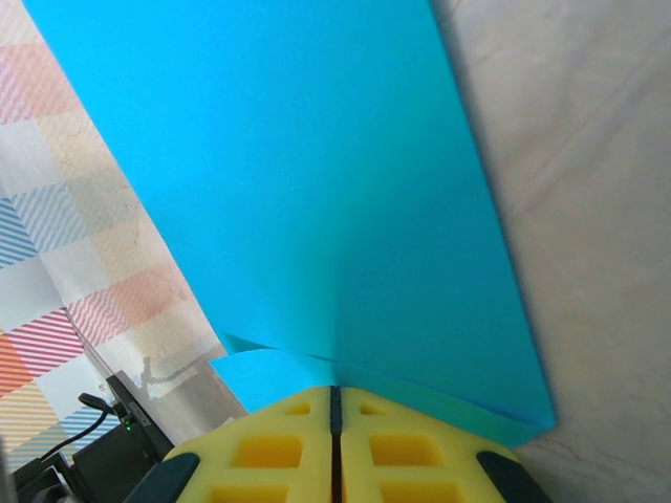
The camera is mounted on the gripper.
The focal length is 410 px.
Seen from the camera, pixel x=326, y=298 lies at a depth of 79mm.
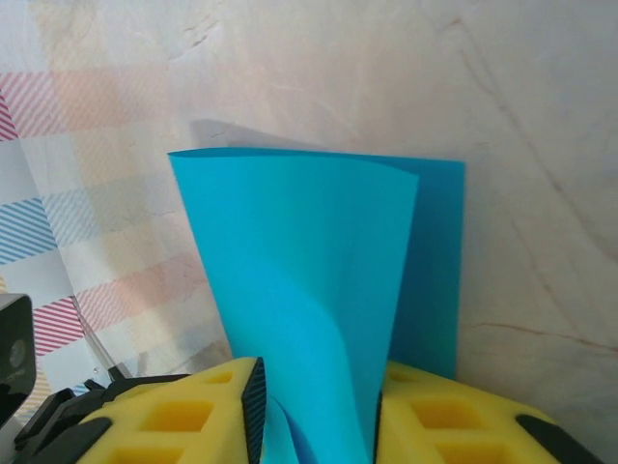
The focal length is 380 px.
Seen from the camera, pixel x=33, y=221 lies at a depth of 567mm.
